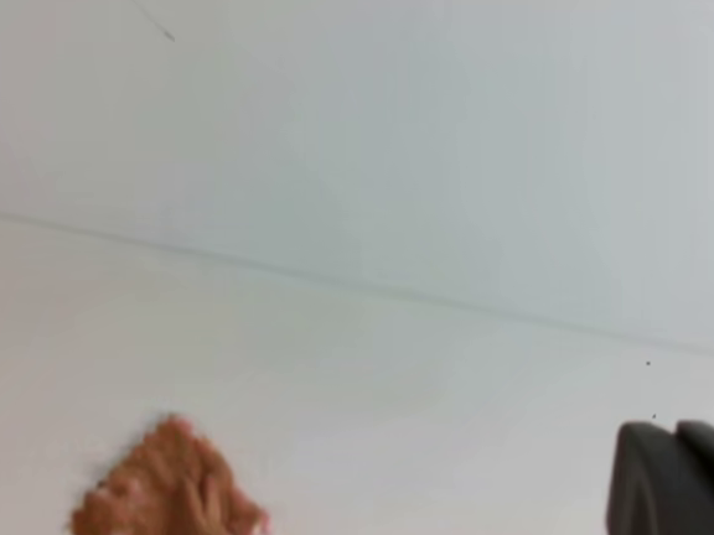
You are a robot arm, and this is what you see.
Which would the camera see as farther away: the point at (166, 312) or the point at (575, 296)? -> point at (575, 296)
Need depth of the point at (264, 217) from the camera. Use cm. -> 60.9
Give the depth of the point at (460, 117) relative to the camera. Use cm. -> 54.7
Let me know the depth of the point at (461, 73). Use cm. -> 52.5
